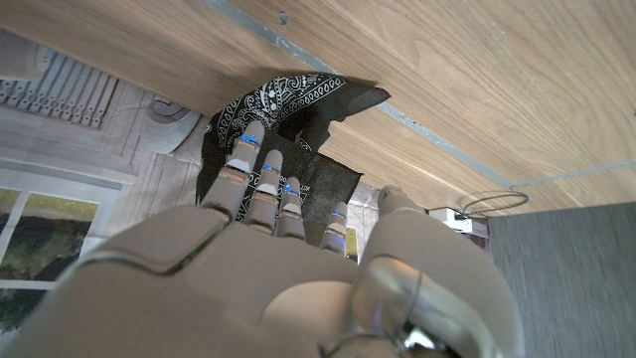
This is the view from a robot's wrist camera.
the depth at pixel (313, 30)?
approximately 266 mm

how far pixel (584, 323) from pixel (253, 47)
approximately 1920 mm

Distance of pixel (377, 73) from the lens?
approximately 301 mm

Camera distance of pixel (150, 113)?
approximately 448 mm

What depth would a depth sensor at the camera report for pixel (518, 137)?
approximately 356 mm

